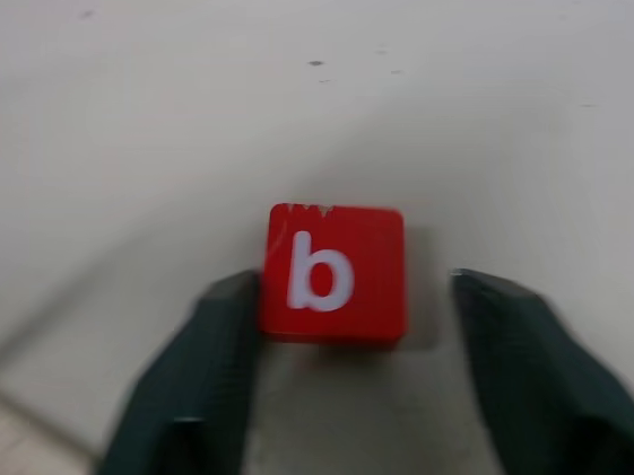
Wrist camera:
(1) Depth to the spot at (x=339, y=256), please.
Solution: Somewhere near 9.9 cm.
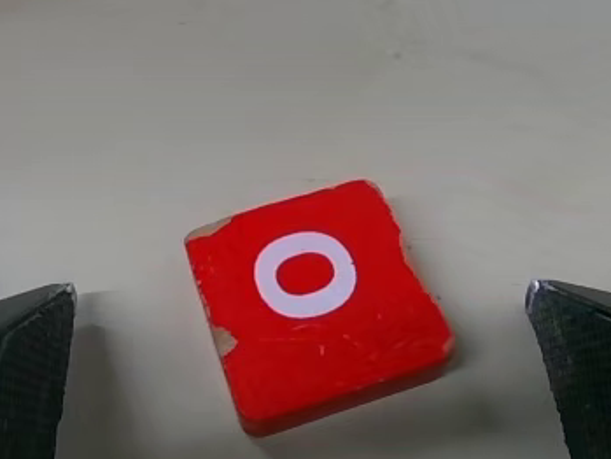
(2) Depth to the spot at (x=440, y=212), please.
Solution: Somewhere near 11.3 cm.
